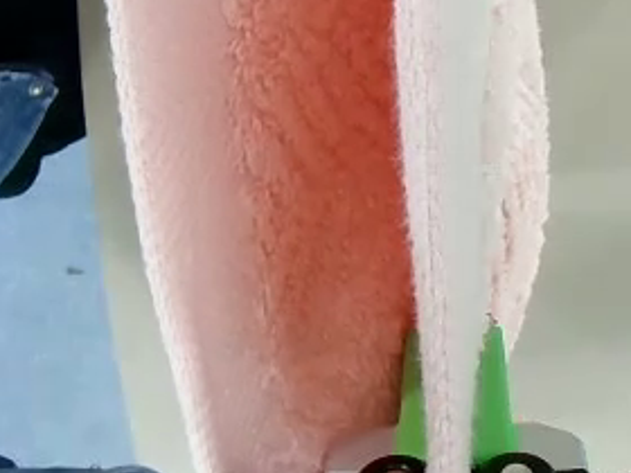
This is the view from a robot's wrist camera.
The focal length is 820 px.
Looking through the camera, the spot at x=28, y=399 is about 1.94 m away.
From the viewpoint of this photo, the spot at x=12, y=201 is 1.74 m away.
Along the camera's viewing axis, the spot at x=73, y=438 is 1.94 m out.
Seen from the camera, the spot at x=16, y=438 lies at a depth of 2.02 m.
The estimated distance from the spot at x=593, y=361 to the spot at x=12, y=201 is 1.51 m.
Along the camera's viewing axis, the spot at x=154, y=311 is 0.61 m out.
